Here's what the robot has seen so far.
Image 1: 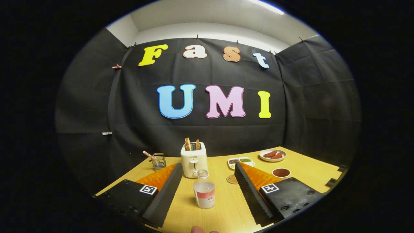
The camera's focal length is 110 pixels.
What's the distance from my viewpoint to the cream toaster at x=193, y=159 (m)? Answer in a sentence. The cream toaster at x=193, y=159 lies at roughly 0.432 m from the camera.
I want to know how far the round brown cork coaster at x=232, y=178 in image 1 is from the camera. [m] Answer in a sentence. The depth of the round brown cork coaster at x=232, y=178 in image 1 is 0.409 m.
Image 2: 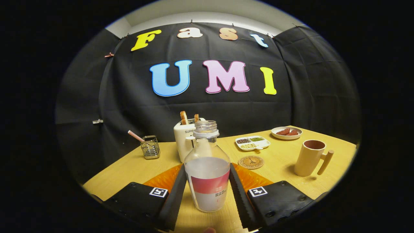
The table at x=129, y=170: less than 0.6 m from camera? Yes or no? Yes
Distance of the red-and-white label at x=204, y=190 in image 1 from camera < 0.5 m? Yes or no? Yes
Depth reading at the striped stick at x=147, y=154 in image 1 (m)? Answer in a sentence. The striped stick at x=147, y=154 in image 1 is at a depth of 0.435 m.
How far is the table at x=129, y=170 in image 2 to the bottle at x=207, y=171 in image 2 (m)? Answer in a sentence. The table at x=129, y=170 in image 2 and the bottle at x=207, y=171 in image 2 sit about 0.370 m from each other.
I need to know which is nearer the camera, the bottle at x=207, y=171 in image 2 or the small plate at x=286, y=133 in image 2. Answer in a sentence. For the bottle at x=207, y=171 in image 2 versus the small plate at x=286, y=133 in image 2, closer to the camera is the bottle.
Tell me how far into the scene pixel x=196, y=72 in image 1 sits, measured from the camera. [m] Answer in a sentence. Relative to the camera, pixel x=196, y=72 in image 1 sits at a depth of 0.809 m.
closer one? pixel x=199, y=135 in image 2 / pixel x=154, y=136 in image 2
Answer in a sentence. Measured from the camera, the closer of pixel x=199, y=135 in image 2 and pixel x=154, y=136 in image 2 is pixel x=199, y=135 in image 2.
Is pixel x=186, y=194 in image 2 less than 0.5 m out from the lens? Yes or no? Yes
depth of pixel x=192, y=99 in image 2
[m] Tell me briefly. Pixel x=192, y=99 in image 2 is at a depth of 0.668 m.
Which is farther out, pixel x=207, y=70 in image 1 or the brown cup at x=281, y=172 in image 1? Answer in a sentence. Comparing pixel x=207, y=70 in image 1 with the brown cup at x=281, y=172 in image 1, the object at greater depth is pixel x=207, y=70 in image 1.
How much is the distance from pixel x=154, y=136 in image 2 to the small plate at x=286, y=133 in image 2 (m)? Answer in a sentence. Taking depth into account, pixel x=154, y=136 in image 2 and the small plate at x=286, y=133 in image 2 are 0.712 m apart.
